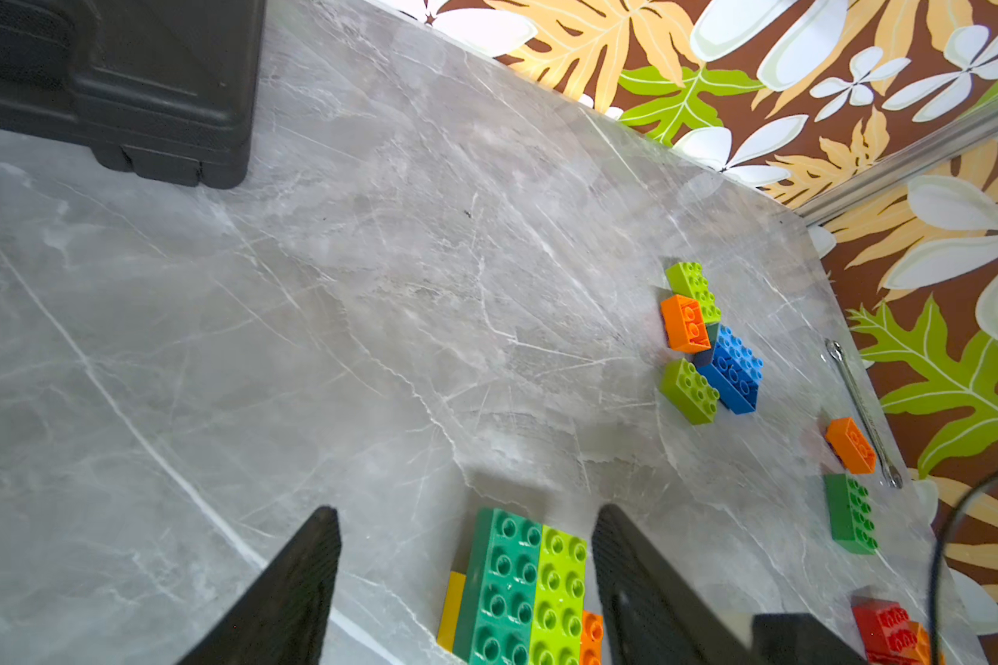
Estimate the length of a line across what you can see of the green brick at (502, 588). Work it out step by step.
Actual size ≈ 3.7 cm
Edge pixels: (465, 584), (535, 592)
Size in the image = sqrt((535 - 465)^2 + (592 - 584)^2) = 70 px
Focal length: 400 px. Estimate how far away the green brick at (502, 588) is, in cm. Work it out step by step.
Distance from the camera = focal length * actual size / size in the image = 400 * 3.7 / 70 = 21.1 cm
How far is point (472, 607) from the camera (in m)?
0.199
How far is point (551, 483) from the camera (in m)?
0.280
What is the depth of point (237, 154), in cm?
22.1
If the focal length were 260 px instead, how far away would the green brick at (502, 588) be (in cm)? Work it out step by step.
Distance from the camera = focal length * actual size / size in the image = 260 * 3.7 / 70 = 13.7 cm
